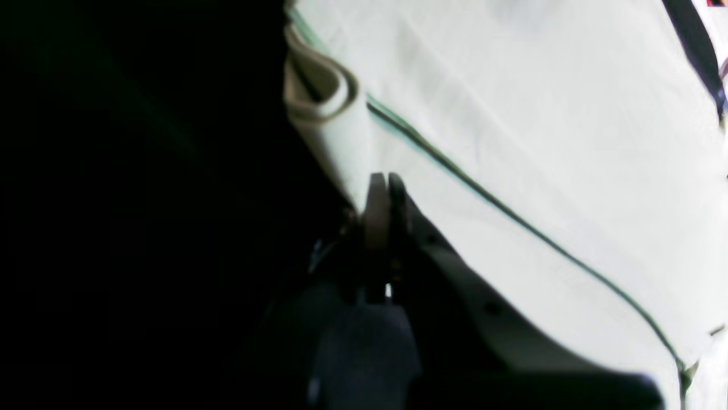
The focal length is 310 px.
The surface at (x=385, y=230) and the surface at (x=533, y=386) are 0.065 m apart.
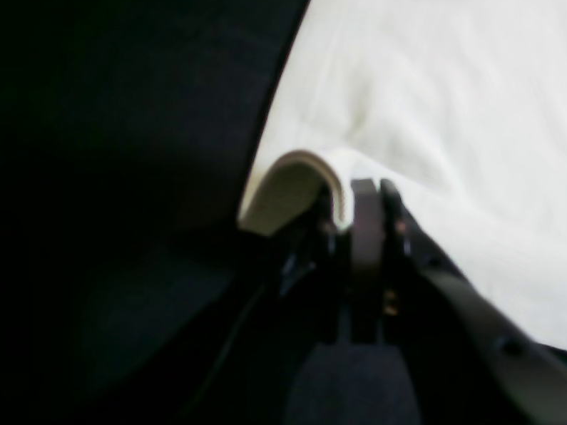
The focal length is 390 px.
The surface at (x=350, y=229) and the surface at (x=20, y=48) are 0.156 m apart.
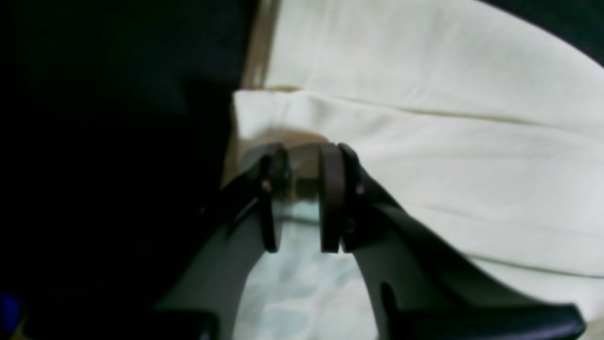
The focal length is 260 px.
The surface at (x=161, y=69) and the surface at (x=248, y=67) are 0.039 m apart.
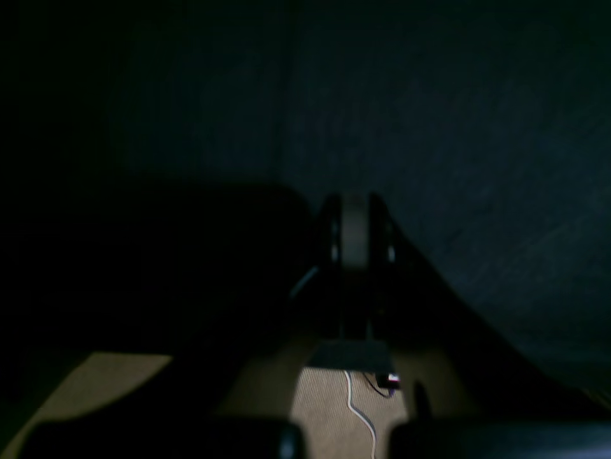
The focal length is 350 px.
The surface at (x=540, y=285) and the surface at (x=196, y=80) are 0.150 m apart.
